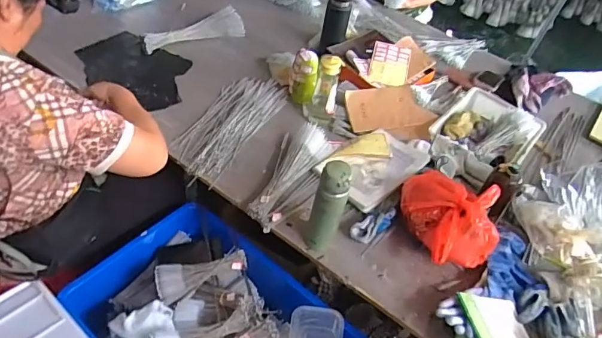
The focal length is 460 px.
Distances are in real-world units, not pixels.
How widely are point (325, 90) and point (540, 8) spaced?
166.4cm

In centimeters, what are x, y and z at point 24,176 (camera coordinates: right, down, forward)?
(-51.5, 1.4, 86.2)

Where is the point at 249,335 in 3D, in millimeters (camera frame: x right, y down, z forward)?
(-106, 344, 955)

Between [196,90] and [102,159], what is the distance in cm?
43.8

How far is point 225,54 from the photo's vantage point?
1384 mm

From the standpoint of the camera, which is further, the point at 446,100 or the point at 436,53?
the point at 436,53

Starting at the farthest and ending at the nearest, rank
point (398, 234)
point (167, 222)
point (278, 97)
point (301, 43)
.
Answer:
1. point (301, 43)
2. point (278, 97)
3. point (167, 222)
4. point (398, 234)

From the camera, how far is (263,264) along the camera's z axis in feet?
3.751

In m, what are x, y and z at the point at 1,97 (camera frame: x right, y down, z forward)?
(-0.505, -0.122, 0.780)

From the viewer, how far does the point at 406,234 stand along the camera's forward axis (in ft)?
3.362

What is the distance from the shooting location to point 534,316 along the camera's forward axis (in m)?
0.882

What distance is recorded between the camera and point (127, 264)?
1111 mm

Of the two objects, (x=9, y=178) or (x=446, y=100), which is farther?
(x=446, y=100)

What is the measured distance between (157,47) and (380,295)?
93.3cm

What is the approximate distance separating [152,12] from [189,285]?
965 millimetres

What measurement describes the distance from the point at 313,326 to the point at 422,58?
2.735 feet

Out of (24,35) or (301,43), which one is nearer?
(24,35)

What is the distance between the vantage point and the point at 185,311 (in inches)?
39.68

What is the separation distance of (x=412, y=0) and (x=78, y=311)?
5.024 ft

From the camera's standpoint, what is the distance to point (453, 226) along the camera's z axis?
93.3 centimetres

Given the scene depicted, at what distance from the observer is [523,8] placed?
238.2cm

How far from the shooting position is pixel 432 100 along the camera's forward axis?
1288 millimetres

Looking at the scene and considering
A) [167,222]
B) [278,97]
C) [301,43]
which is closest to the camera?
[167,222]
